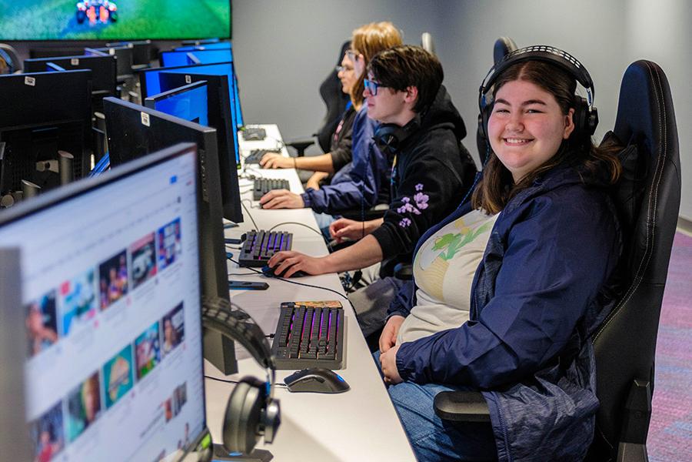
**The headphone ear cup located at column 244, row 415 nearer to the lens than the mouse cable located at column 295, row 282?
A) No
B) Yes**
B

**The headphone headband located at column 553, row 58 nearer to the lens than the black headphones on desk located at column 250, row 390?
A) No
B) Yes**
A

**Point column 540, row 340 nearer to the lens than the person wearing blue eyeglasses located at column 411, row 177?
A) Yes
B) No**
A

